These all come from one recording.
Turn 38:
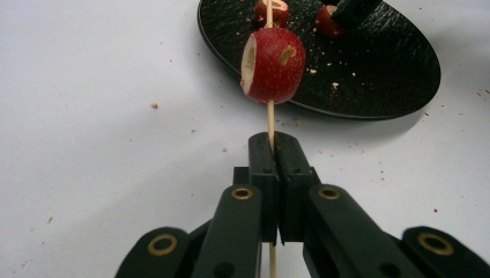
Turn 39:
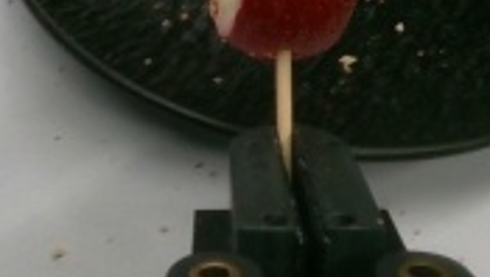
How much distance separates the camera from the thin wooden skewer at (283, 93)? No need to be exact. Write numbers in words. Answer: ten centimetres
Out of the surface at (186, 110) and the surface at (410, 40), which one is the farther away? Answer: the surface at (410, 40)
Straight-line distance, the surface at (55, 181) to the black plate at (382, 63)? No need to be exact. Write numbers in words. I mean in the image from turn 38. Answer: twenty-five centimetres
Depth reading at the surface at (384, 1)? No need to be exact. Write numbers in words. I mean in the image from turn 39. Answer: twenty-one centimetres
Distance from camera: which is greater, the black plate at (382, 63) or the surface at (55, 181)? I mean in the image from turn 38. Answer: the black plate at (382, 63)
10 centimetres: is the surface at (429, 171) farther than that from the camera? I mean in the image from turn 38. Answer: yes
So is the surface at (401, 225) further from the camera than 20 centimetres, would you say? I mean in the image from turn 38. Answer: no
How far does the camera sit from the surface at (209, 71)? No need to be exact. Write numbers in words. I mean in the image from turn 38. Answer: nineteen centimetres
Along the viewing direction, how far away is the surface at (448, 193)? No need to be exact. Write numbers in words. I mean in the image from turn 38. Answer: sixteen centimetres
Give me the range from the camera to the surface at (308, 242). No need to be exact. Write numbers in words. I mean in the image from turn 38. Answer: seven centimetres
